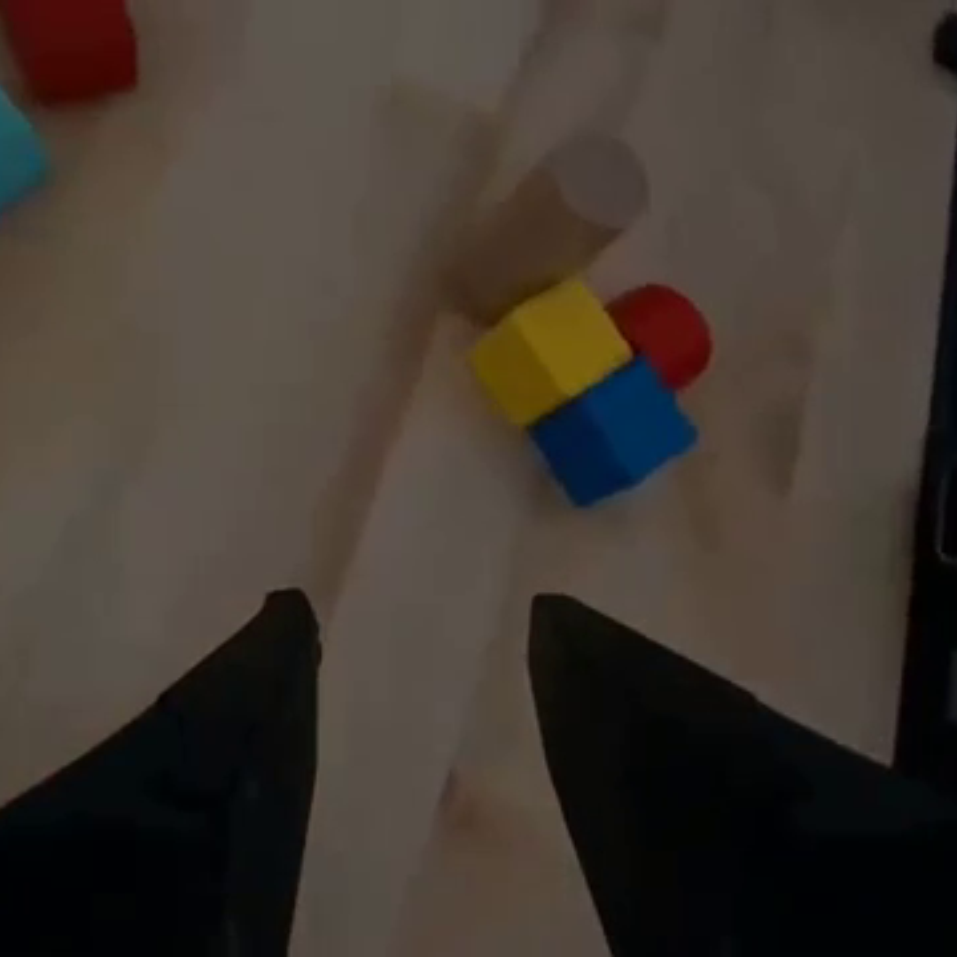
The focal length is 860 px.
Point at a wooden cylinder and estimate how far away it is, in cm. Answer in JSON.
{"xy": [556, 206], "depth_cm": 22.8}
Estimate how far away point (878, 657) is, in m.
0.294
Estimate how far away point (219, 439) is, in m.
0.242
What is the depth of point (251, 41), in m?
0.280
